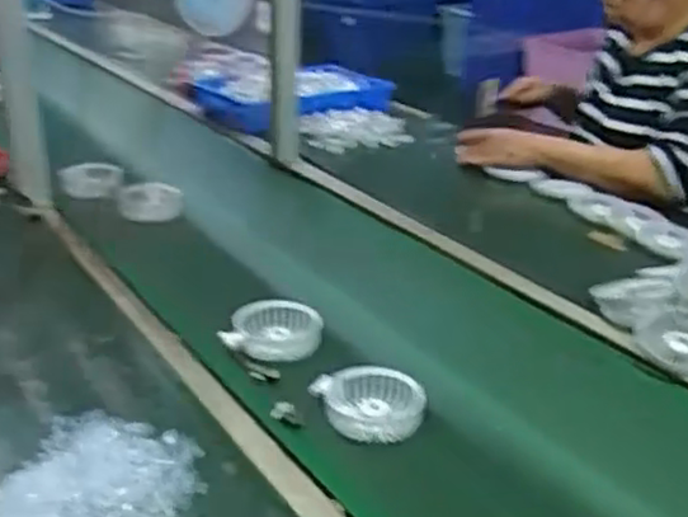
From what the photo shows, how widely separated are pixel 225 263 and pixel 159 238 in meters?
0.134

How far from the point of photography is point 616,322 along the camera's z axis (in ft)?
3.285

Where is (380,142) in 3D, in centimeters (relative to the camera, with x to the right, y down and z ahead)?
(7.2, -23.4, 175.2)

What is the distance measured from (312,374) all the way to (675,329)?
0.411 metres

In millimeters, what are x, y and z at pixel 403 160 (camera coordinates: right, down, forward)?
(114, -190, 1683)

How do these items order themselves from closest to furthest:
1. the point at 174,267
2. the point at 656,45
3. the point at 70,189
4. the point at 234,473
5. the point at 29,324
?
the point at 234,473
the point at 29,324
the point at 174,267
the point at 70,189
the point at 656,45

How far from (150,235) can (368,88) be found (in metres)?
0.818

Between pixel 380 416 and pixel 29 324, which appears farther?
pixel 29 324

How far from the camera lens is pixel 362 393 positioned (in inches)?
33.44

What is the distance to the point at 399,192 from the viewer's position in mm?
1590

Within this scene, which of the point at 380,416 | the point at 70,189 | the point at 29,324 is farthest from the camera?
the point at 70,189

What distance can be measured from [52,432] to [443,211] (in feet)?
3.027

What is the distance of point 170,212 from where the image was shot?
1331mm

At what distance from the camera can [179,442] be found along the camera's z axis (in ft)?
2.475

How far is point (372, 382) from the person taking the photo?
858mm

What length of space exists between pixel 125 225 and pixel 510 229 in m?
0.645

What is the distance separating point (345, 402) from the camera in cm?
83.0

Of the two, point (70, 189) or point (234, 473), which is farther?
point (70, 189)

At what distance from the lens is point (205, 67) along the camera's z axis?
2263 mm

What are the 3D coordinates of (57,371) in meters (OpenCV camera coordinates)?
(-0.303, 0.120, 0.890)

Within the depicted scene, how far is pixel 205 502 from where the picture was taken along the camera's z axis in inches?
27.45

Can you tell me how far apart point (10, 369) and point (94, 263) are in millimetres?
274

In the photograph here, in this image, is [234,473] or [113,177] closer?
[234,473]
